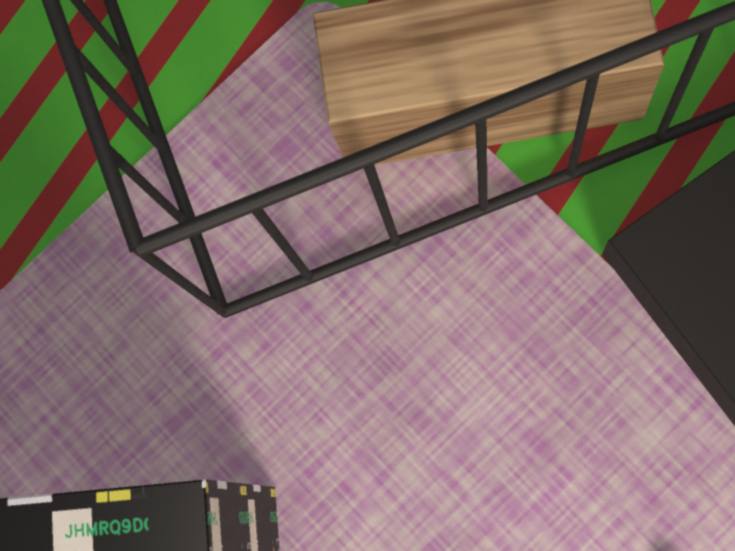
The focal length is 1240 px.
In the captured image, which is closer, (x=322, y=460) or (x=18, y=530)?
(x=18, y=530)

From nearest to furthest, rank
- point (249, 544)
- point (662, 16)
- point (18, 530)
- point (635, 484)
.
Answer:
1. point (18, 530)
2. point (249, 544)
3. point (635, 484)
4. point (662, 16)

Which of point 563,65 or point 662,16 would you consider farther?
point 662,16

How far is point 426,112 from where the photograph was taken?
0.577m

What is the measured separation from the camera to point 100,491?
0.474 meters

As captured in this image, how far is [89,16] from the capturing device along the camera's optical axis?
583 millimetres

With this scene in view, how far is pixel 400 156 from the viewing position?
0.640 metres

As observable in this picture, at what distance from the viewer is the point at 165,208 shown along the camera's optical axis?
1.936ft

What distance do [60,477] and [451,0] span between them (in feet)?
1.011

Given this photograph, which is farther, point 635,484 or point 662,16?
point 662,16

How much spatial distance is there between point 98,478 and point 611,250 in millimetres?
282

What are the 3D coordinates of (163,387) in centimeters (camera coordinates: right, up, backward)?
(-10.4, -5.8, -63.9)

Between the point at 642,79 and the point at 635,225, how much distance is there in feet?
0.228

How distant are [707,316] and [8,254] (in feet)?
1.181

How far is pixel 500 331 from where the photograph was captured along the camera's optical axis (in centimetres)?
62.7

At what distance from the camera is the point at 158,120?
65.9 cm

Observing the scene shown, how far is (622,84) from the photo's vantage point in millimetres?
579

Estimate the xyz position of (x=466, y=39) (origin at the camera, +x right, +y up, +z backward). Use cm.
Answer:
(4.5, 10.8, -57.1)

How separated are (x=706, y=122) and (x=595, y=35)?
0.322 ft

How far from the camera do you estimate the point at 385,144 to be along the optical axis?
47.9 centimetres

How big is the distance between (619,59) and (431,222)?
17.9cm

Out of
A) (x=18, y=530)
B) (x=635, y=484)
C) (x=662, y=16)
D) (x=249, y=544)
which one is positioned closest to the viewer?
(x=18, y=530)

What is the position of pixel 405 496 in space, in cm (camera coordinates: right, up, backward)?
(1.9, -10.9, -61.7)
